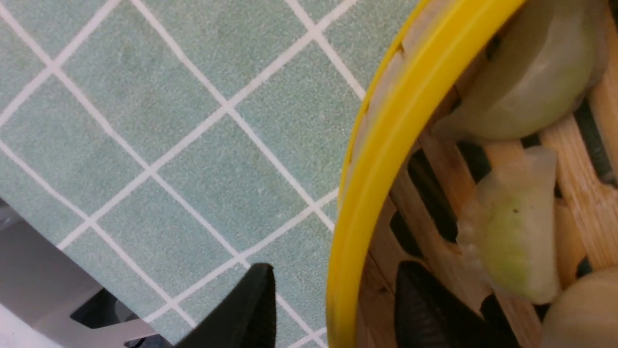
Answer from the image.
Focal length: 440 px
is pixel (377,54) behind pixel (499,238) depth-wise
1. No
2. Yes
=> 2.
Range to pixel (264,137)?
1. 10 inches
2. 6 inches
=> 2.
Tell me how far it is between pixel (377,54) and pixel (33,268).
1. 4 inches
2. 13 inches
3. 7 inches
=> 2.
